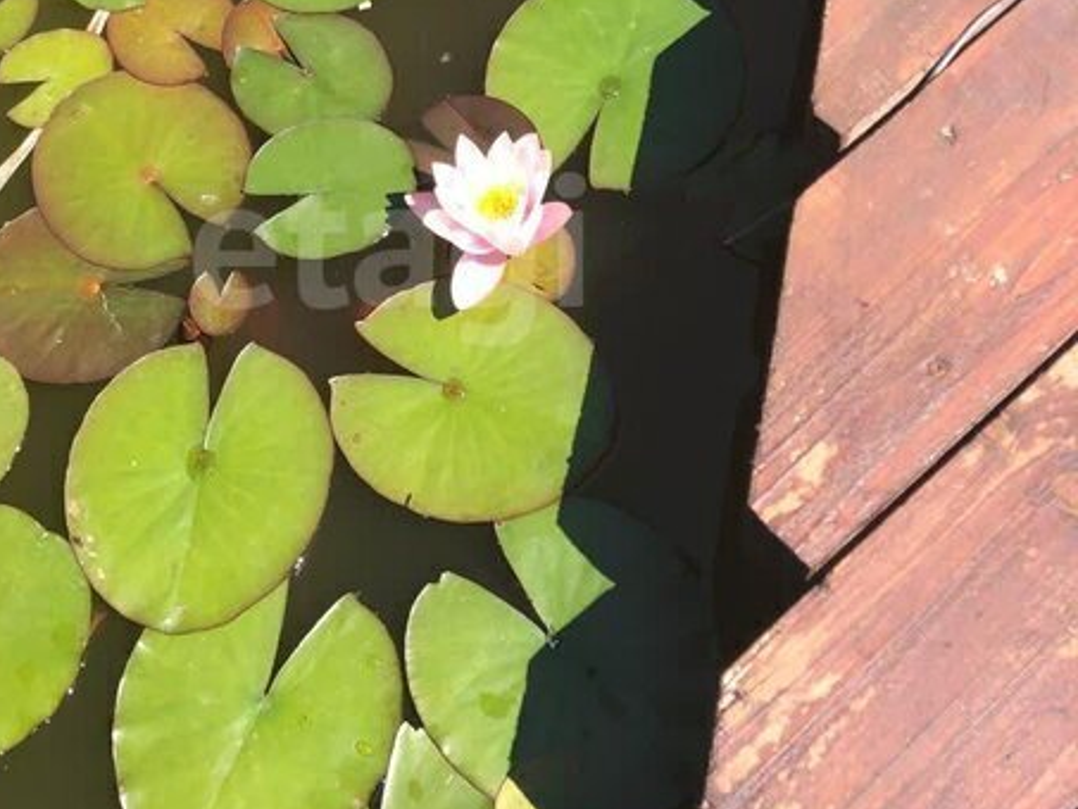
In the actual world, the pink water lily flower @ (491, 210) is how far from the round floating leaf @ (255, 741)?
My estimate is 31.5 cm.
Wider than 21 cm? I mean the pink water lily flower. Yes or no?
no
